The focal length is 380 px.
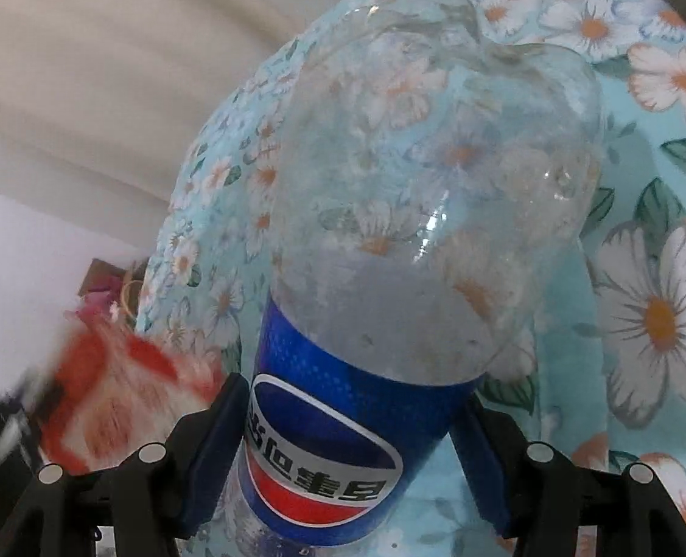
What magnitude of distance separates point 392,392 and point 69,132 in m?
1.505

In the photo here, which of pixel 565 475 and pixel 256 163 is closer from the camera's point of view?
pixel 565 475

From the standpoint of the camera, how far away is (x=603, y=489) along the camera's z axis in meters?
0.061

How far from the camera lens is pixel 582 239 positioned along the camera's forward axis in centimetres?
13.9

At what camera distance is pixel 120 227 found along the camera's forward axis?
1197mm

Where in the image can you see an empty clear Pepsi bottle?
(408, 251)

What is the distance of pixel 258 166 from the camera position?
0.378 m

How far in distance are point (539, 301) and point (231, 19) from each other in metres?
1.133

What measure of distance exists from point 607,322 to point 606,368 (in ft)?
0.061

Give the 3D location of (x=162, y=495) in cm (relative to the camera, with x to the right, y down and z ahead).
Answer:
(-3.9, 4.6, 6.4)

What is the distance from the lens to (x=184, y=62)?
96.1cm

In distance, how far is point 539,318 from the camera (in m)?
0.142

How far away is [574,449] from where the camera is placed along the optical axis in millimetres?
115

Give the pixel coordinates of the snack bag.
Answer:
(117, 391)

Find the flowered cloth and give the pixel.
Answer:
(682, 282)

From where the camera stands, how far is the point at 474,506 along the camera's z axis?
0.133m

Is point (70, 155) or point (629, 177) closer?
point (629, 177)

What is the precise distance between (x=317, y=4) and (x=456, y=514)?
3.668 ft

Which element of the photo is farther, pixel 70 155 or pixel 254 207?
pixel 70 155

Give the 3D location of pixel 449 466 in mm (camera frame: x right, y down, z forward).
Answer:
(47, 83, 147)
